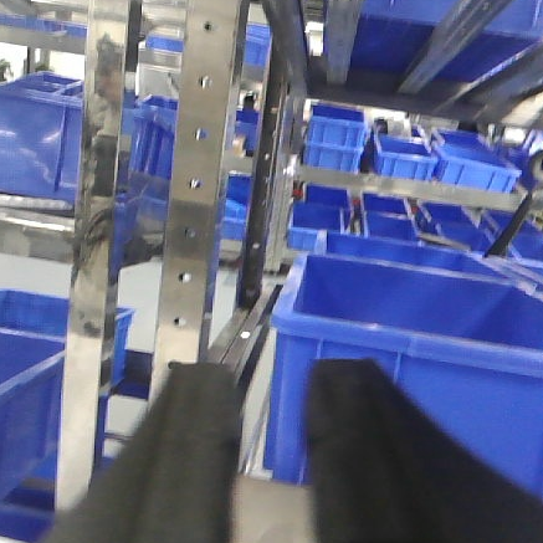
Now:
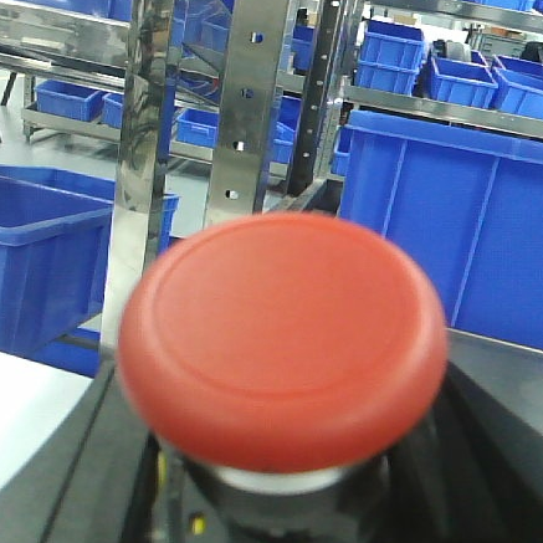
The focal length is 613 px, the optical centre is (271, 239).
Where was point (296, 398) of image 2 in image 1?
out of view
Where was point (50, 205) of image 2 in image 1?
[3, 346]
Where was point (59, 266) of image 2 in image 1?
[13, 425]
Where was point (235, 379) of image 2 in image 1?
out of view
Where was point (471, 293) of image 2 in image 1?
hidden
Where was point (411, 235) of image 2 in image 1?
hidden
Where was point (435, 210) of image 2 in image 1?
hidden
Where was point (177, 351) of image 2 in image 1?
out of view
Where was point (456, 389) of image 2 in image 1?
on the gripper
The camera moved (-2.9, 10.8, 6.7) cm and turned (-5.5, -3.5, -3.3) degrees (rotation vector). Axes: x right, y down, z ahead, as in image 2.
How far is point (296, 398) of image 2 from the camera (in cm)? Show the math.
In image 1: out of view, so can't triangulate
Depth by eye: about 7.1 cm
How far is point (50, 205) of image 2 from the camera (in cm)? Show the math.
In image 1: (3, 346)
Lens distortion: small
Without the rotation = (3, 346) rotated by (5.5, 3.5, 3.3) degrees = (45, 270)
Shift in y = 270 - 205 = 65 px
Pixels from centre = 270 - 239 = 31 px
Depth = (focal length * move down - pixels from centre * move ahead) / shift = (613 * 10.8 - 31 * 6.7) / 65 = (6620.4 - 207.7) / 65 = 6412.7 / 65 = 98.7 cm
